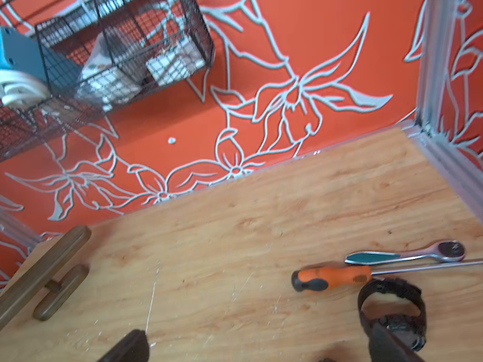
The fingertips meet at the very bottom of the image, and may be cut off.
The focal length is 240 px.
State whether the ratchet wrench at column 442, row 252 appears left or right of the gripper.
Right.
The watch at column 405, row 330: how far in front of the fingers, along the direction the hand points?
0.104 m.
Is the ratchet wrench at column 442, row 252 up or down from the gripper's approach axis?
Down.
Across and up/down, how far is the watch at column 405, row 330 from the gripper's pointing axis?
Right: 0.149 m, down: 0.128 m.
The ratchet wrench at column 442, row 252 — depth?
0.313 m.
